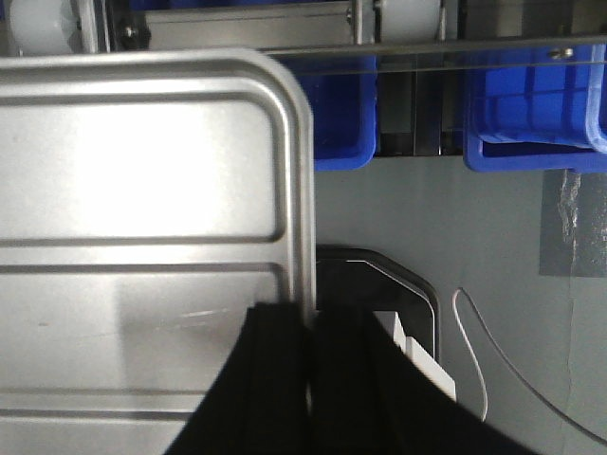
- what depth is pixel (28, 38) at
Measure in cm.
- 22.1 cm
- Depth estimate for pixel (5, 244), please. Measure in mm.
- 145 mm
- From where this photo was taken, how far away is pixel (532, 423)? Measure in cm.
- 113.1 cm
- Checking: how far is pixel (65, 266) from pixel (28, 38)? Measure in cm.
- 13.6 cm
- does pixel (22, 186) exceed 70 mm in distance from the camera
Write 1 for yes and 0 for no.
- 1
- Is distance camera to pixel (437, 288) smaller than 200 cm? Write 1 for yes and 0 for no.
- 1
